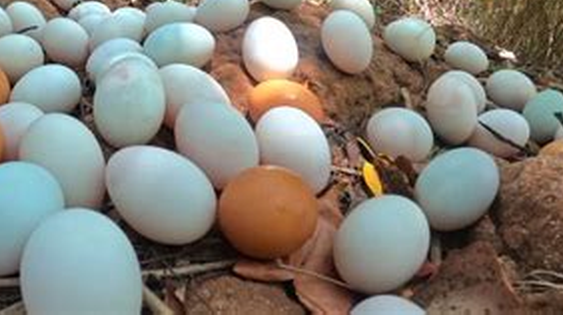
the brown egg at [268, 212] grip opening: 2in
